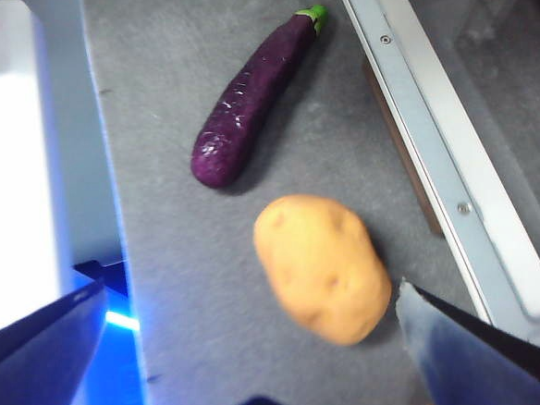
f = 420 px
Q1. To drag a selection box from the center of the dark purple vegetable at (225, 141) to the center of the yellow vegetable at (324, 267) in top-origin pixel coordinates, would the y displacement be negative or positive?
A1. positive

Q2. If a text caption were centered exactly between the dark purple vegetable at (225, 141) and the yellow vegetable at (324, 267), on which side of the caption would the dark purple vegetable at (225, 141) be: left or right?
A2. left

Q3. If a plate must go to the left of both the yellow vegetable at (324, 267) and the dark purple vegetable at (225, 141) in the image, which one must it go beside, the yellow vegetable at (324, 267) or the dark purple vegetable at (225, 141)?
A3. the dark purple vegetable

